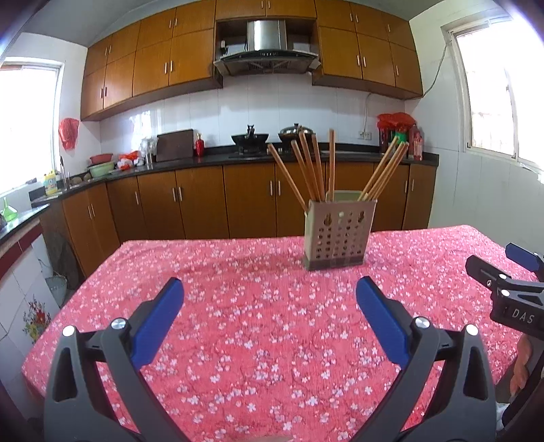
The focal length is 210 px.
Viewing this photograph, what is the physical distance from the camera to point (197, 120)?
179.1 cm

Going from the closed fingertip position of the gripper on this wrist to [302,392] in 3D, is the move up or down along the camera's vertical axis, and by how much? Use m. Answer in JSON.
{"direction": "down", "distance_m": 0.149}

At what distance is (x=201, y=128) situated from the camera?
1.821 metres

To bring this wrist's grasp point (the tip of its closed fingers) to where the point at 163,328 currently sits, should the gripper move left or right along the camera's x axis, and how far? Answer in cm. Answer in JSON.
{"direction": "left", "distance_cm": 5.1}

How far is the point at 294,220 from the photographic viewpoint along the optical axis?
1602 mm

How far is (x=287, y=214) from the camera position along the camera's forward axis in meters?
1.581

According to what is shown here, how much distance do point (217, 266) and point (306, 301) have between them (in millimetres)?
194

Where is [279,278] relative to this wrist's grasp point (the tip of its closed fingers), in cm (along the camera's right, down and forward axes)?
(1.7, 6.8, 24.0)

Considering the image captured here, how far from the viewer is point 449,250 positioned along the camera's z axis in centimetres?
41.3

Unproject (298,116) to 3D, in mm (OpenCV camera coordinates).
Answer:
(264, -1012, 1815)

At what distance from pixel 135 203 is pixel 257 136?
1.147m

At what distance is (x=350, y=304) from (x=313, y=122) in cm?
191.8

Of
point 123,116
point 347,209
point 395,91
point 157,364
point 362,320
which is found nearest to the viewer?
point 157,364

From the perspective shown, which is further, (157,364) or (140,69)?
(140,69)

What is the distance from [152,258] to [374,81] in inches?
79.16

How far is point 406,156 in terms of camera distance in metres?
1.693

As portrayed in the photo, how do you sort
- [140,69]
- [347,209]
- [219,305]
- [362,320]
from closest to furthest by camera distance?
1. [362,320]
2. [219,305]
3. [347,209]
4. [140,69]

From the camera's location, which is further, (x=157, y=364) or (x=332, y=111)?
(x=332, y=111)

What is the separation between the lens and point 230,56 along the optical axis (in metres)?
1.216

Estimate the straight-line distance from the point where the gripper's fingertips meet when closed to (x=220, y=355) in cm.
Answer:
16.9

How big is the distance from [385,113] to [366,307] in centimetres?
240.4

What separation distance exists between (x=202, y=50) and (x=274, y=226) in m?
1.628

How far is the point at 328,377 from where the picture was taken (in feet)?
0.602

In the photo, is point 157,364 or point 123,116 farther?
point 123,116

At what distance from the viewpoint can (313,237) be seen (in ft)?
1.208

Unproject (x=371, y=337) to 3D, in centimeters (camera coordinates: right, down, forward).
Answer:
(13.7, 15.7, 22.8)

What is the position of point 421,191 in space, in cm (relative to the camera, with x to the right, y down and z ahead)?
(136.8, -27.6, 152.6)
